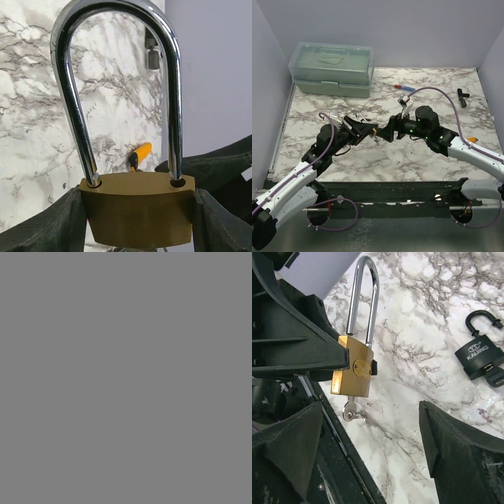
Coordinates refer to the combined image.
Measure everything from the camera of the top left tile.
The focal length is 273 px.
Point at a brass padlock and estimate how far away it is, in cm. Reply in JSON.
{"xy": [137, 212], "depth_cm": 12.9}
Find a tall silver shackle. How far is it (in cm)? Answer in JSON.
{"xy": [70, 94], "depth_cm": 10.2}
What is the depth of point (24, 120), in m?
0.321
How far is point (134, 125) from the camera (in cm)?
62.8
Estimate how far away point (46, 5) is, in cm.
34.7
